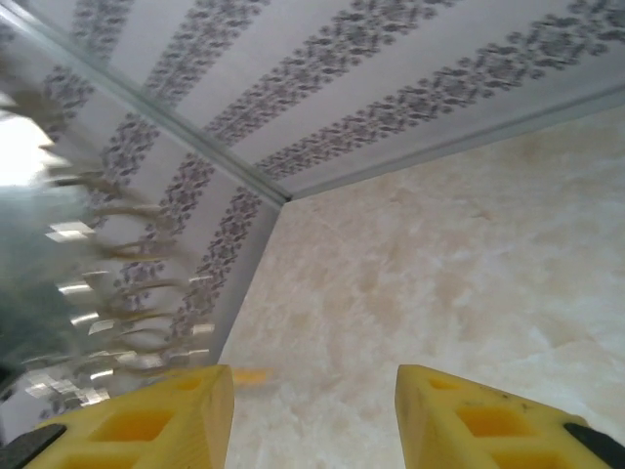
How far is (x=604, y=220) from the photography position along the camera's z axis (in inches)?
13.85

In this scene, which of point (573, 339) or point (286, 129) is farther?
point (286, 129)

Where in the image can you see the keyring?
[88, 293]

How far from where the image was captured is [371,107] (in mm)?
589

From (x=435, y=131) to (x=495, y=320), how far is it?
0.317 meters

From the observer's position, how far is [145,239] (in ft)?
2.483

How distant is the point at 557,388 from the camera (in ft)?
1.032

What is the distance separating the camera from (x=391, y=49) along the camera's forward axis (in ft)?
1.594

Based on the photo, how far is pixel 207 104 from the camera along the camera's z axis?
28.63 inches

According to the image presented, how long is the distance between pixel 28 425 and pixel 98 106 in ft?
1.862

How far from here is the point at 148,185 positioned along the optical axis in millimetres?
771

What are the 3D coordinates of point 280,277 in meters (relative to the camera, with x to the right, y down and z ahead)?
(-0.062, 0.075, 0.749)

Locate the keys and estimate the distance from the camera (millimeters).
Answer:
[251,377], 642 millimeters

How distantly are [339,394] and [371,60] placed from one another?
440 millimetres

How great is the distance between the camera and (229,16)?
0.527m

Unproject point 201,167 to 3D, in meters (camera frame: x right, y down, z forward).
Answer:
(-0.244, -0.156, 0.842)

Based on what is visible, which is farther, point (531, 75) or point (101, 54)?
point (101, 54)

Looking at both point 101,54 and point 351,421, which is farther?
point 101,54

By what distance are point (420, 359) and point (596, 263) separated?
0.194 m
